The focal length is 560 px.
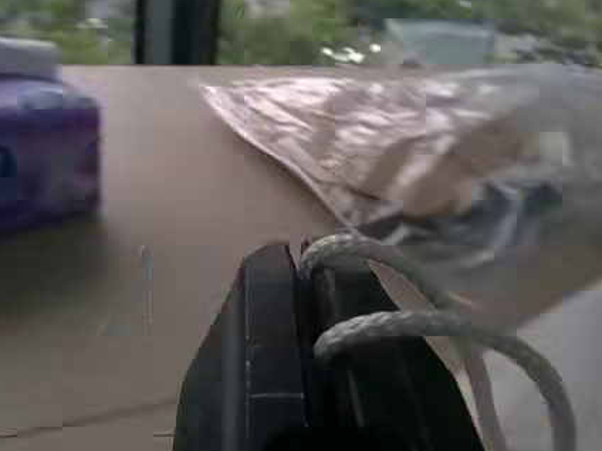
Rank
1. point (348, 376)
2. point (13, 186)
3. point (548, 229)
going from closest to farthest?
1. point (348, 376)
2. point (13, 186)
3. point (548, 229)

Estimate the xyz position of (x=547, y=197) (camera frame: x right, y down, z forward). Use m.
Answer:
(0.136, -0.015, 0.325)

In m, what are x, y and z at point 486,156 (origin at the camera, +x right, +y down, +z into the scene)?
(0.106, -0.040, 0.334)

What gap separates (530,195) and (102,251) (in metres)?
0.222

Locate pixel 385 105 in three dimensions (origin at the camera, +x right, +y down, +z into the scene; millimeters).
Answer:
(55, -79, 376)

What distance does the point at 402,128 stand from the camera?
0.349 meters

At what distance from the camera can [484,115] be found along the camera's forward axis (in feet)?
1.218

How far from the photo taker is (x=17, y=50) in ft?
0.845

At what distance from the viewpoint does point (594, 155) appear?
14.51 inches

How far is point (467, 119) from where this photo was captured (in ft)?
1.192

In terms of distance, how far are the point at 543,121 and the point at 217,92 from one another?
23.2 centimetres

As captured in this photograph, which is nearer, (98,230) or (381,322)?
(381,322)

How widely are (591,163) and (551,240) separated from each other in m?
0.064

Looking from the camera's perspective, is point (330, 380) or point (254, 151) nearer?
point (330, 380)

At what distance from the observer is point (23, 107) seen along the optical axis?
0.765 ft

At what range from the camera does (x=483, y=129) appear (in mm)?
357

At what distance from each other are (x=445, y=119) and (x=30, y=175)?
0.247 meters

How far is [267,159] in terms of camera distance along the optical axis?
36.0cm

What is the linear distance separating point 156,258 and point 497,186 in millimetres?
184

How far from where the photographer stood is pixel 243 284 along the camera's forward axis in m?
0.075

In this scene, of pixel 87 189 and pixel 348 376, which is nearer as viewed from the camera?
pixel 348 376

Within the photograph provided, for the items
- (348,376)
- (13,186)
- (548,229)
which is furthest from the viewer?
(548,229)
